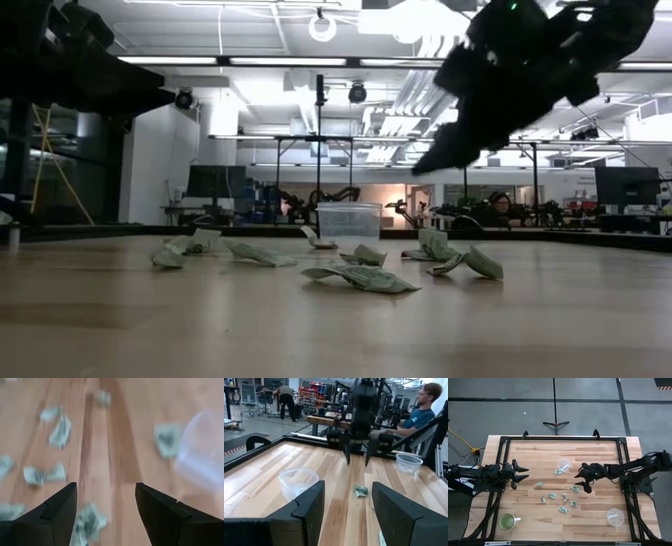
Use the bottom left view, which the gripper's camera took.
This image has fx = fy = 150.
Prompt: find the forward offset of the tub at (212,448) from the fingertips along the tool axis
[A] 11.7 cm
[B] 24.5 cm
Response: [A] 11.7 cm

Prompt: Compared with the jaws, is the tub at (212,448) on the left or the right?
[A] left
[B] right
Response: [B] right

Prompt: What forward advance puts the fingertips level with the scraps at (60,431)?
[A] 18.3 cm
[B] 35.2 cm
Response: [A] 18.3 cm

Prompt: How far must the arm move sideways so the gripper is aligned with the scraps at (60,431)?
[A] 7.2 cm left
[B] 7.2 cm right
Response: [A] 7.2 cm left

